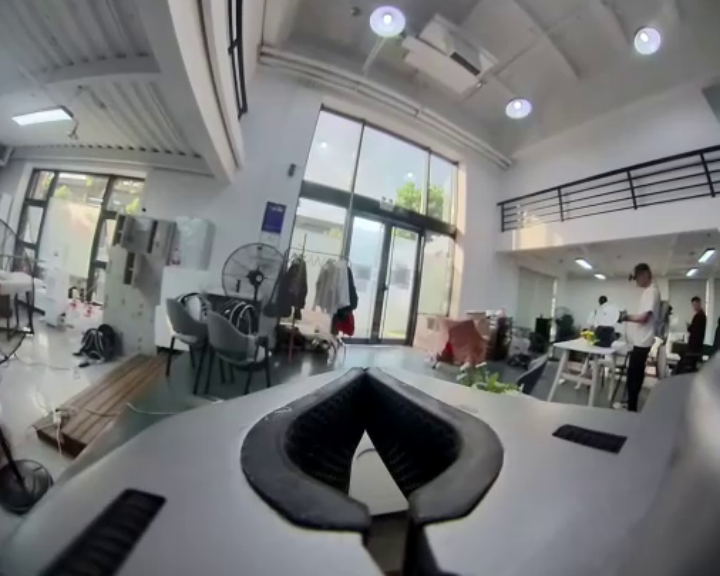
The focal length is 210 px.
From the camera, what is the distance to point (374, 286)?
411.4cm

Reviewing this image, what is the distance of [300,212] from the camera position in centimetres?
342.7

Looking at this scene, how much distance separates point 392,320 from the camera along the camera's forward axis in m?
4.303

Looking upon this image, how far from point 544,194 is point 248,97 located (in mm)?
6482

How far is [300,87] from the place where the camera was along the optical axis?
2.987 metres

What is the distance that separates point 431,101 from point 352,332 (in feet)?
17.393

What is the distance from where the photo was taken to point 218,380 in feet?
6.174

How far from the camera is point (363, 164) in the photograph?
3.813 m

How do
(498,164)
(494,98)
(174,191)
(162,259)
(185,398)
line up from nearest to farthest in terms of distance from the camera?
1. (185,398)
2. (162,259)
3. (174,191)
4. (494,98)
5. (498,164)

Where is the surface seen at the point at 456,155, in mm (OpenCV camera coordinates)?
(2397, -3231, 4469)

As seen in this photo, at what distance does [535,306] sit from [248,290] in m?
7.810

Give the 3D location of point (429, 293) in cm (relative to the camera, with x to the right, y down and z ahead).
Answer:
(149.7, 13.8, 457.2)

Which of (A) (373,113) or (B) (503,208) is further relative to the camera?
(B) (503,208)

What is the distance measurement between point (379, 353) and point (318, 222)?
8.274 feet

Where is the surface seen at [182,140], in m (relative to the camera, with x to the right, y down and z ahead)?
(-2.425, -1.942, 2.014)

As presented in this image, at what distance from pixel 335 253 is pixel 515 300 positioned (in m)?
5.191

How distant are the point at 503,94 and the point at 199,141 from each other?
20.130 feet

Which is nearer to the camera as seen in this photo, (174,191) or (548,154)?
(174,191)

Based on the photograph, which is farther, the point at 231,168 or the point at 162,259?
the point at 231,168

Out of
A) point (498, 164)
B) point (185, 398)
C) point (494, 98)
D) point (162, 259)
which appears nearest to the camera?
point (185, 398)

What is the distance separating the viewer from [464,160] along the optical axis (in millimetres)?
4448

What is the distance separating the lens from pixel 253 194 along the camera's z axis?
2921 millimetres

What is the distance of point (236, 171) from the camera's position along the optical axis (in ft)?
9.134
